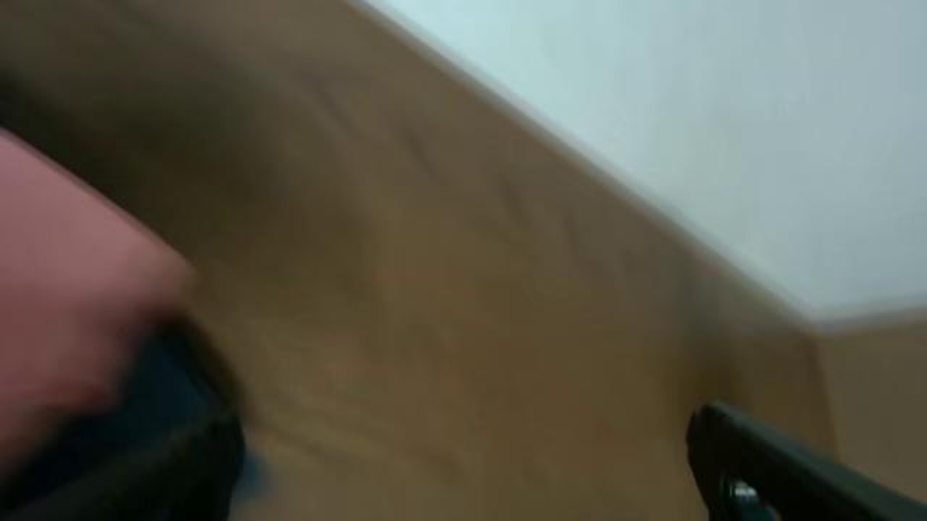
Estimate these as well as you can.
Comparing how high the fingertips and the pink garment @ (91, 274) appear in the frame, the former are lower.
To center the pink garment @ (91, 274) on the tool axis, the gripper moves 106 mm left and 11 mm up.
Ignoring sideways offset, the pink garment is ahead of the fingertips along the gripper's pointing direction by 46 mm.
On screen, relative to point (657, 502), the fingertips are higher.
